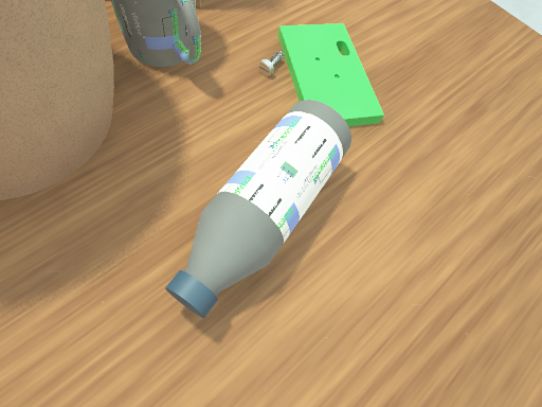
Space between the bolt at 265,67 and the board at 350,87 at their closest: 0.4 cm
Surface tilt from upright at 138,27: 3 degrees
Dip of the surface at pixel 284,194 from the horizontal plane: 27 degrees
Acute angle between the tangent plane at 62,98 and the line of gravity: 7 degrees
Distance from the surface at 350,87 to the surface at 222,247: 21.1 cm
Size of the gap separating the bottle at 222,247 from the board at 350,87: 1.7 cm
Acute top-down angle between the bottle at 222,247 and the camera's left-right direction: 57 degrees
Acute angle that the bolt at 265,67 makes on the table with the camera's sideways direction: 55 degrees
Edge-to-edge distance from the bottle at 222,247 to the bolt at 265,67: 6.7 cm
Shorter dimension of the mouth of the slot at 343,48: 1.1 cm
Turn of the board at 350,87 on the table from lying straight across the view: 77 degrees
